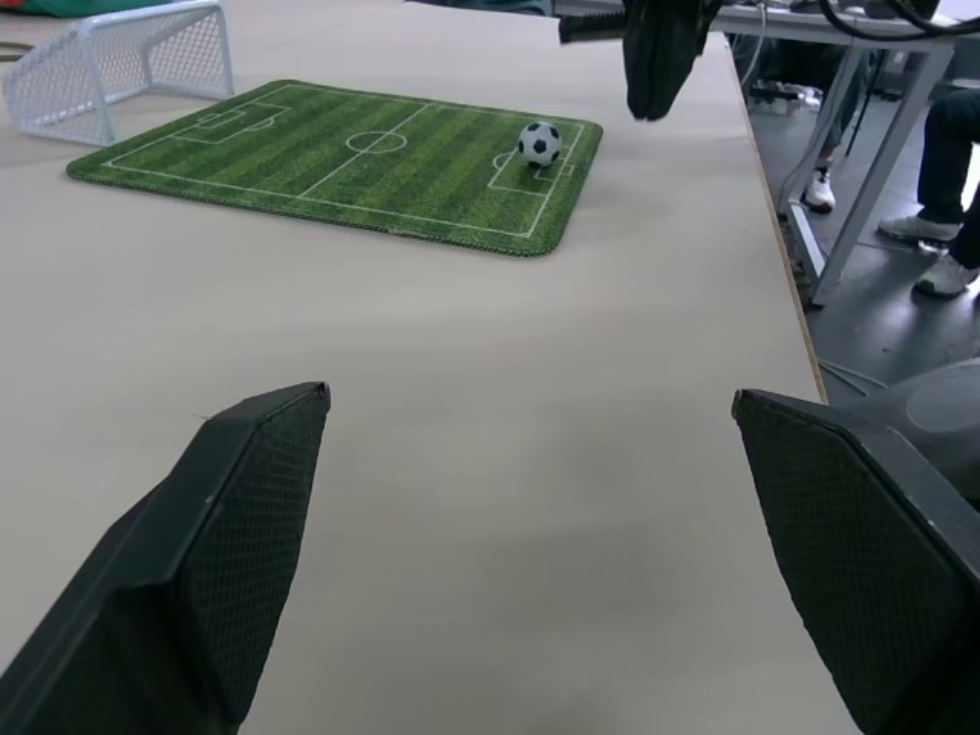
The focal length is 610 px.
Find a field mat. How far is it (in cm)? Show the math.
Pixel: (336, 155)
Edge pixels: (144, 132), (580, 192)
Size in pixels = √((580 − 144)² + (192 − 132)²) = 440 px
Actual size ≈ 22.1 cm
Distance = focal length × actual size ÷ size in pixels = 610 × 22.1 ÷ 440 = 30.6 cm
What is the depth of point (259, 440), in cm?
7.3
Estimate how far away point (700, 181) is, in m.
0.309
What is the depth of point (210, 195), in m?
0.253
